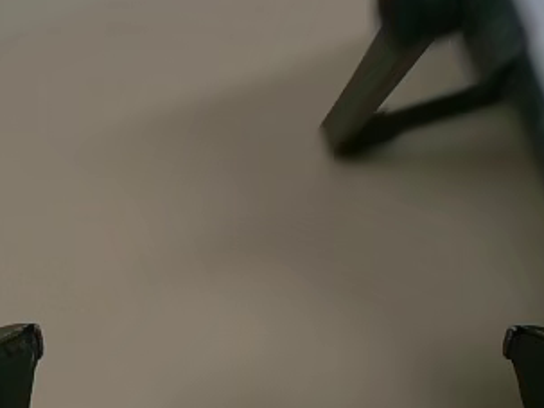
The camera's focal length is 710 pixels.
Operator: How far away from the viewer does the spot at pixel (x=523, y=351) sit? [mm] Leave out the unit.
Robot: 104
Operator: How far away from the viewer does the spot at pixel (x=480, y=38) sit? [mm] Leave out the unit.
Robot: 130
Operator: How far away from the viewer does the spot at pixel (x=501, y=78) sit? [mm] Leave out the unit.
Robot: 128
Operator: How far away from the viewer does the spot at pixel (x=388, y=4) sit? [mm] Leave out the unit.
Robot: 132
Operator: How far away from the viewer does the spot at pixel (x=485, y=8) sit? [mm] Leave out the unit.
Robot: 129
Operator: How far away from the viewer does the spot at pixel (x=374, y=56) sit? [mm] Leave out the unit.
Robot: 151
Operator: Tell me how far it is between the spot at pixel (x=501, y=78) and the spot at pixel (x=523, y=351). [mm] Leave out the unit.
Robot: 49
